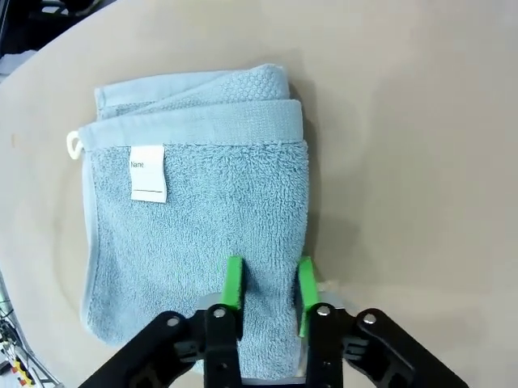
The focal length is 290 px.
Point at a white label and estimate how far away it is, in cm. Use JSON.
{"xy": [147, 173], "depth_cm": 15.8}
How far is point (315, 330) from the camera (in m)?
0.093
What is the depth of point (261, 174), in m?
0.132
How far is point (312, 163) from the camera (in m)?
0.145
